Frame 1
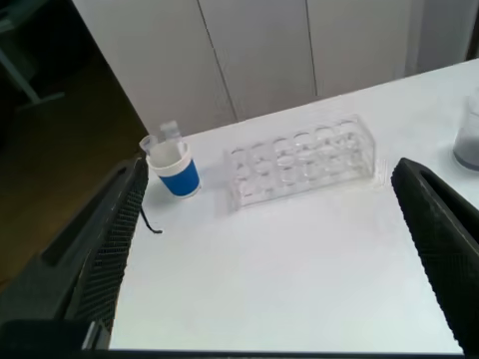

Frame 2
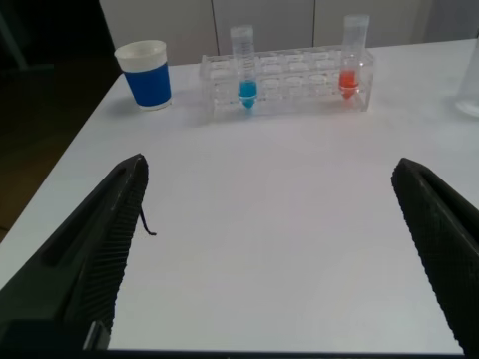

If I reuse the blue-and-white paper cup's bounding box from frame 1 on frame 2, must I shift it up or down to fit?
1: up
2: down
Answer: 1
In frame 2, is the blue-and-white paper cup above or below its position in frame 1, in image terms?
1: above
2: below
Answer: 1
